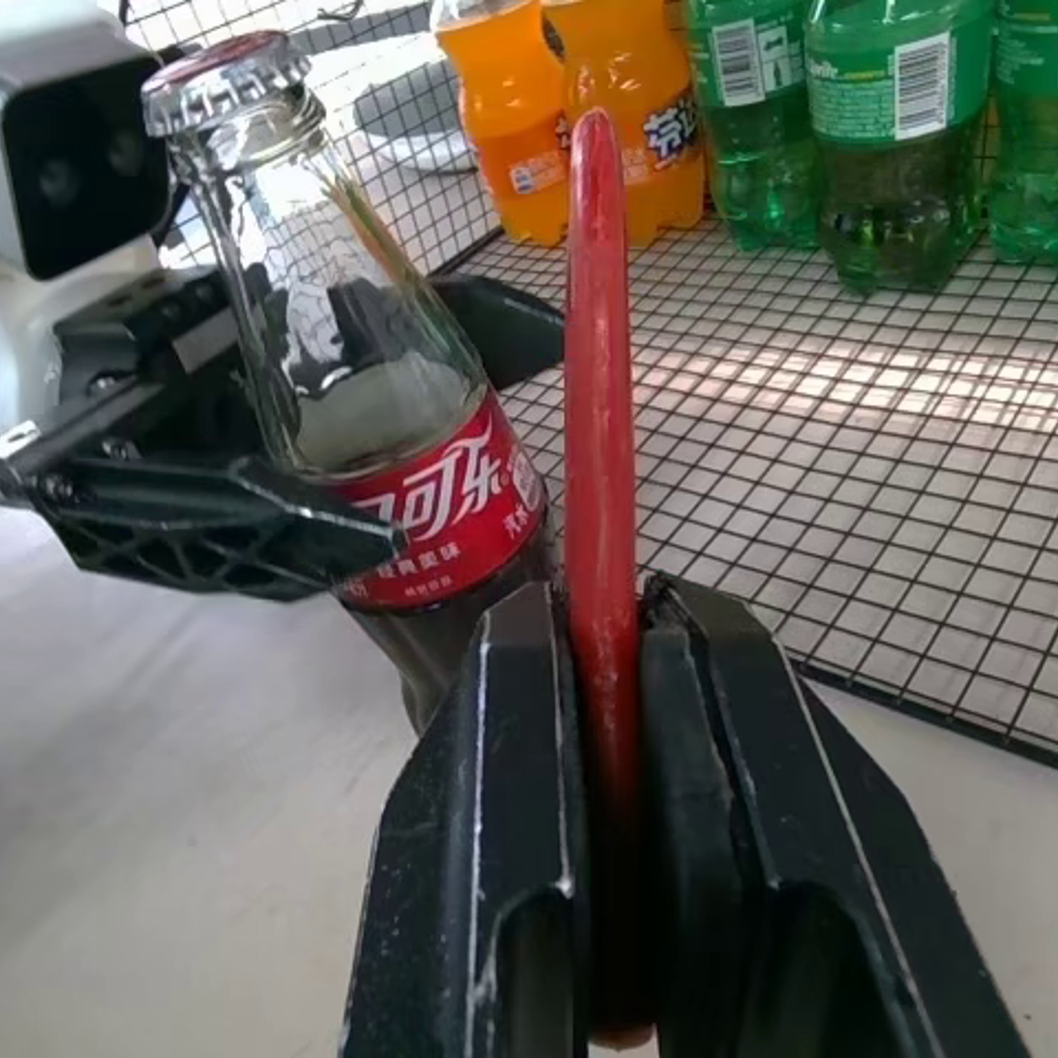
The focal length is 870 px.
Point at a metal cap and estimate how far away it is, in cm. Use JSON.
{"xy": [223, 78], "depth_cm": 13.9}
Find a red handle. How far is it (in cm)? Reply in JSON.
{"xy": [600, 519], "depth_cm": 7.8}
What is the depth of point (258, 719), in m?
0.275
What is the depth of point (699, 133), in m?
0.401
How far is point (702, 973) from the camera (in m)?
0.059
